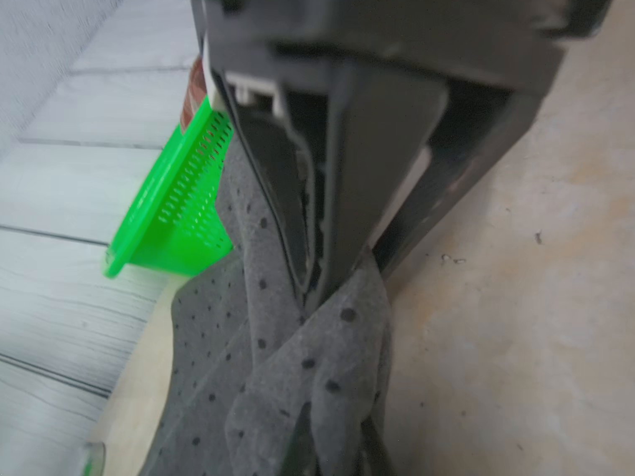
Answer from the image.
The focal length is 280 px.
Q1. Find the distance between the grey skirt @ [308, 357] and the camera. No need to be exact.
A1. Roughly 3in from the viewpoint.

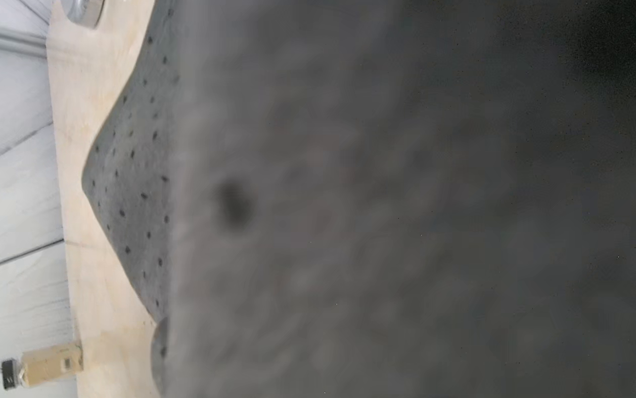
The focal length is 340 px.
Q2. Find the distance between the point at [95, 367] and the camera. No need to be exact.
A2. Roughly 17in from the viewpoint.

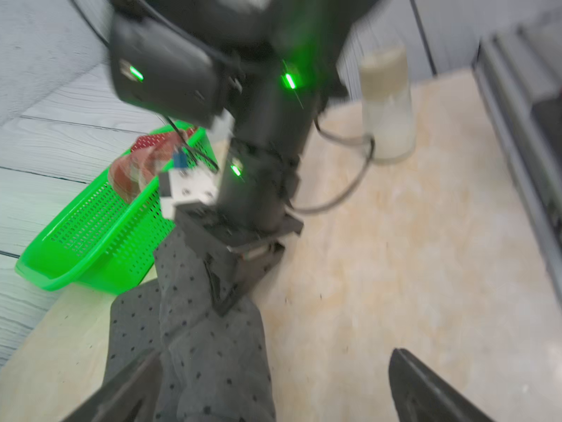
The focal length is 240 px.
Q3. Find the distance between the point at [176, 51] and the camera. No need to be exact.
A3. Roughly 5in from the viewpoint.

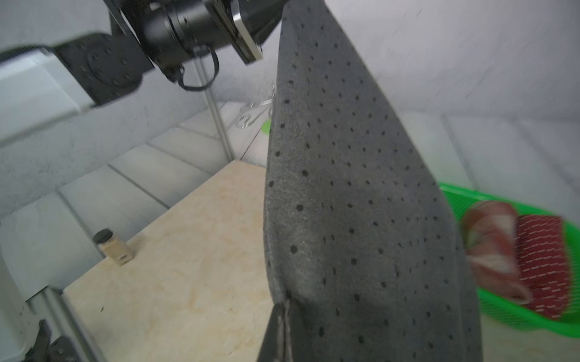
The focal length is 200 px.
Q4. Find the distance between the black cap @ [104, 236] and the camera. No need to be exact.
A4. Roughly 21in from the viewpoint.

